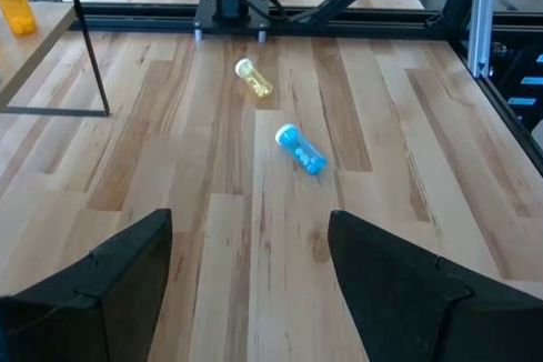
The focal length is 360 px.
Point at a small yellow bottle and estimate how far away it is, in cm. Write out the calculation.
Location: (245, 69)
Endpoints: (238, 61), (269, 94)
Apparent span = √((269 - 238)² + (94 - 61)²) = 45 px
True span ≈ 6.5 cm
Distance from the camera = focal length · true span / apparent span = 360 · 6.5 / 45 = 52.0 cm
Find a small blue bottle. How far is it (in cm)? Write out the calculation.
Location: (309, 158)
Endpoints: (280, 128), (321, 169)
Apparent span = √((321 - 280)² + (169 - 128)²) = 58 px
True span ≈ 6.6 cm
Distance from the camera = focal length · true span / apparent span = 360 · 6.6 / 58 = 41.0 cm
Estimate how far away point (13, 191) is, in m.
0.389
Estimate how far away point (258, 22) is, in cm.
59.8
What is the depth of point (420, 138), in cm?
43.9
